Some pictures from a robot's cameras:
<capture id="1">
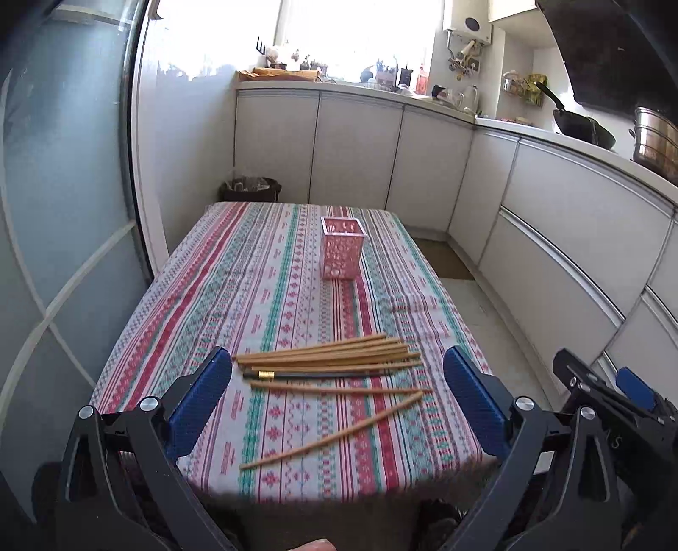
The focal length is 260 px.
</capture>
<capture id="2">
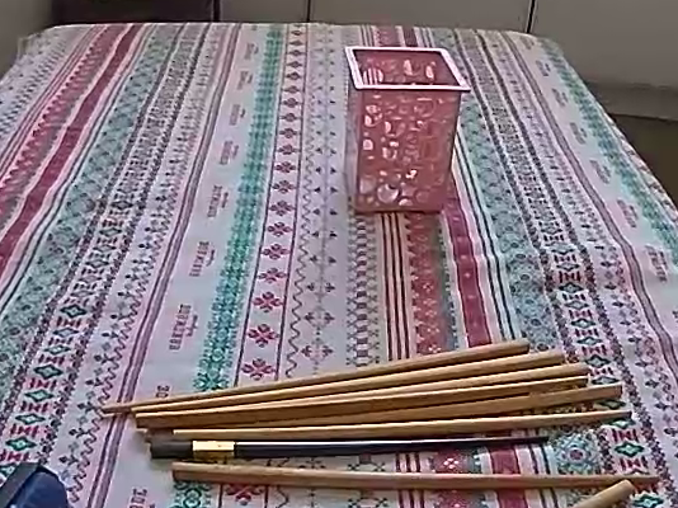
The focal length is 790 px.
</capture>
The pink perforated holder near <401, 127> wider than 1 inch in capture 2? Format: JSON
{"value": true}
